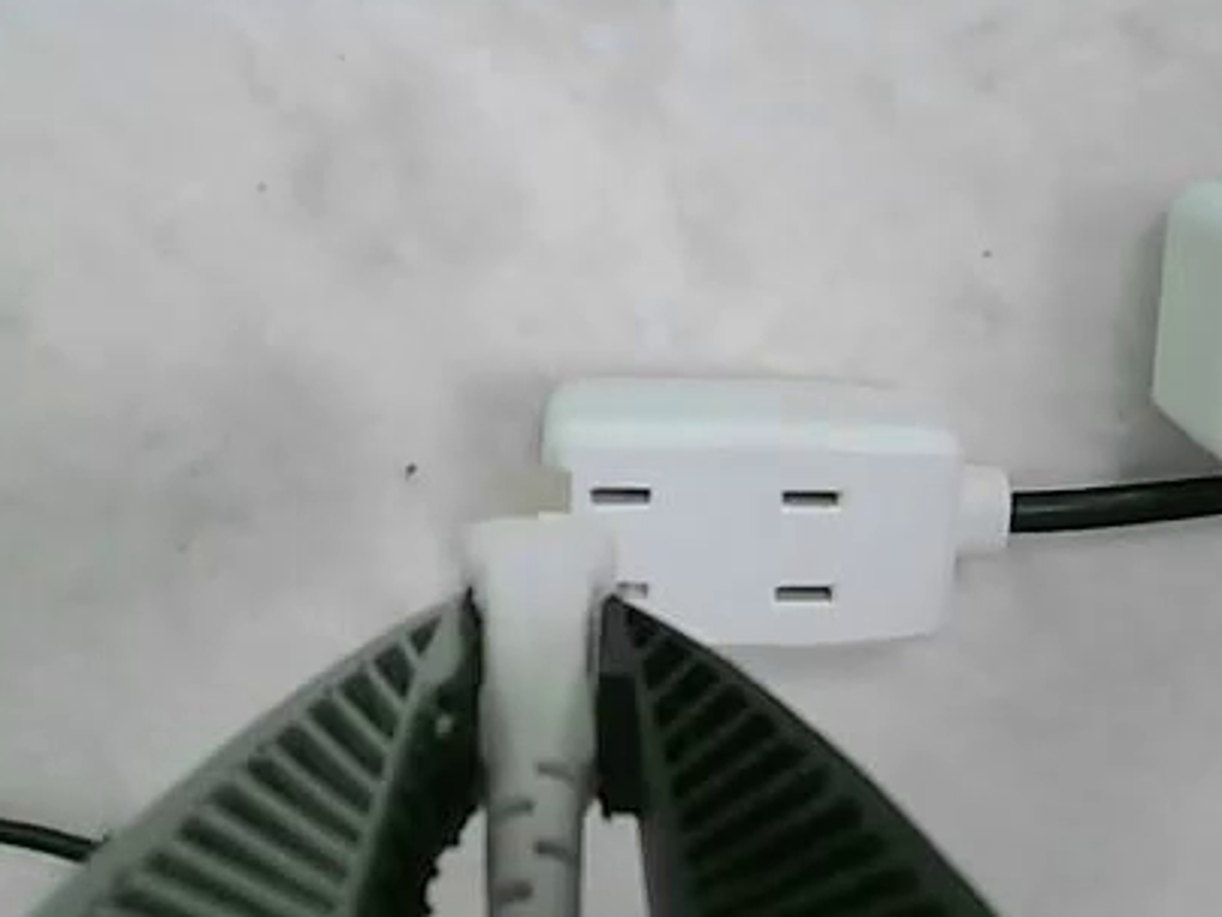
Lengthwise, the white outlet block at (778, 512) comes in at around 5.0 cm.
The white outlet block at (778, 512) has a depth from the camera of 15.8 cm.
